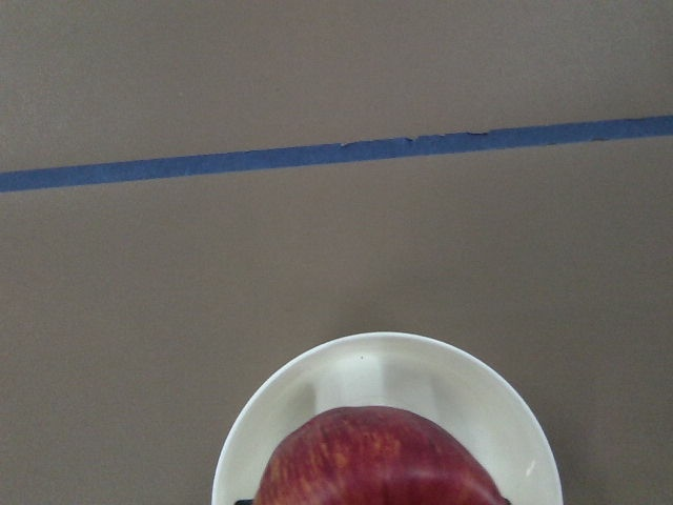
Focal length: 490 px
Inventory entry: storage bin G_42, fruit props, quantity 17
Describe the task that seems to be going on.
The gripper seems to be picking up a red apple from a dish or placing it there.
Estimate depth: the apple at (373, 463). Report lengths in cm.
14.7
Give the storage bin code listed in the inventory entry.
G_42
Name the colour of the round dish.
The round dish is white.
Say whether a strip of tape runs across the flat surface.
Yes, a strip of tape runs across the surface.
